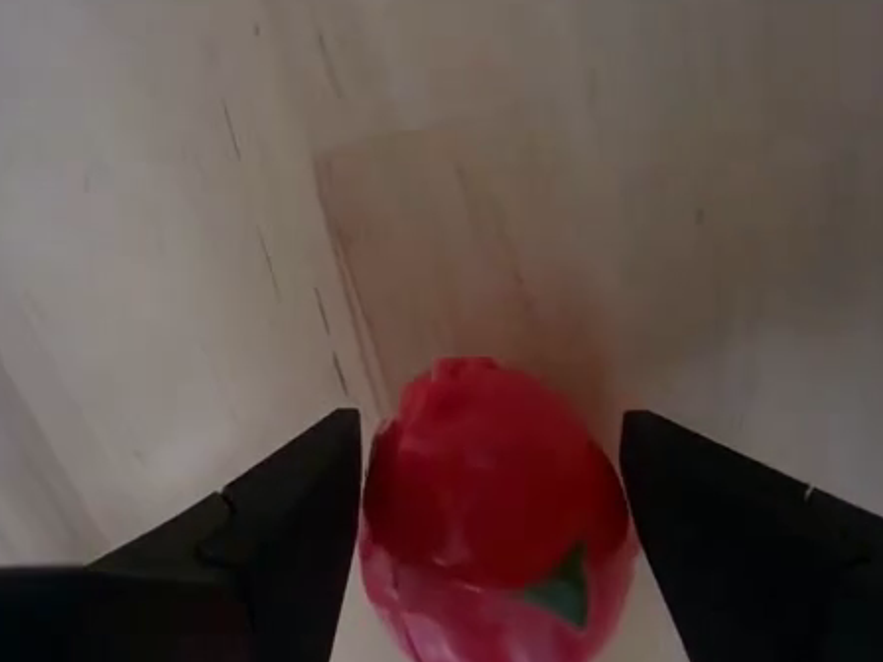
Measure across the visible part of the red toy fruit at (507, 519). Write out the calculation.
Actual size ≈ 4.2 cm
Edge pixels: (363, 519), (629, 519)
Size in pixels = 629 - 363 = 266 px
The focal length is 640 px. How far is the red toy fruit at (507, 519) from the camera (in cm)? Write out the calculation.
Distance = focal length · actual size / size in pixels = 640 · 4.2 / 266 = 10.1 cm
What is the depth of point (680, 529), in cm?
8.6
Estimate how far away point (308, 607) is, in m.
0.08
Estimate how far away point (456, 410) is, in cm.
9.8
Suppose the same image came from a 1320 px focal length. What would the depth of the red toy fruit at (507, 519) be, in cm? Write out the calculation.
Distance = focal length · actual size / size in pixels = 1320 · 4.2 / 266 = 20.8 cm
